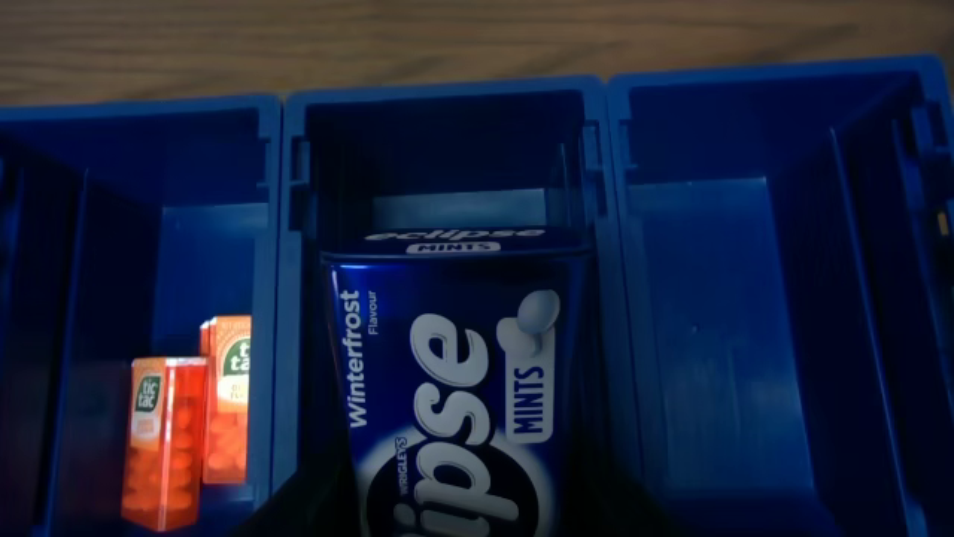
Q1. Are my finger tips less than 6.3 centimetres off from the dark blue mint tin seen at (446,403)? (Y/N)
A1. Y

